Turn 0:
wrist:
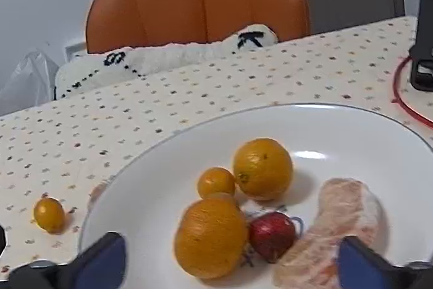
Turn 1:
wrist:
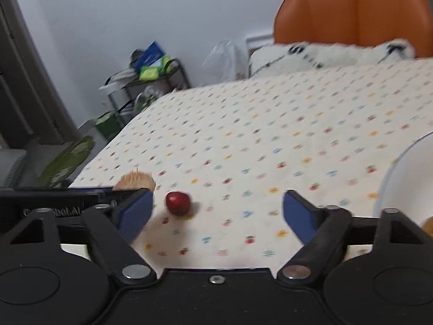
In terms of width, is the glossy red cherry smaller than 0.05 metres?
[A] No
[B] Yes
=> [B]
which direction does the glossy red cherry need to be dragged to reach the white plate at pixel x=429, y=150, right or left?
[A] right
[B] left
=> [A]
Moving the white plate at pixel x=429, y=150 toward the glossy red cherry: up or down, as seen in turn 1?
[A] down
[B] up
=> [A]
